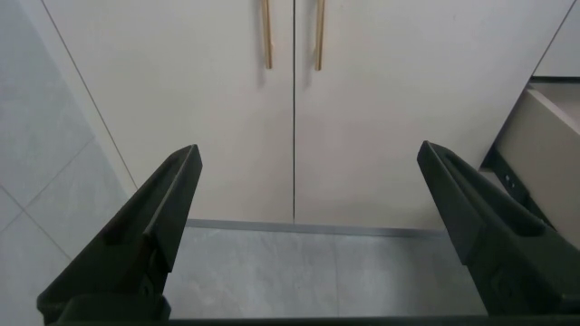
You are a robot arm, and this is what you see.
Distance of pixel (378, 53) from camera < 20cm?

No.

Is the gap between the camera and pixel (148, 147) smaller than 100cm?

Yes.

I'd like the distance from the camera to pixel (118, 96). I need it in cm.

About 55.5cm.

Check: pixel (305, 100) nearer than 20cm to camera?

No.

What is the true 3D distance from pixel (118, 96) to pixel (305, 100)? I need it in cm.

My estimate is 35.8cm.

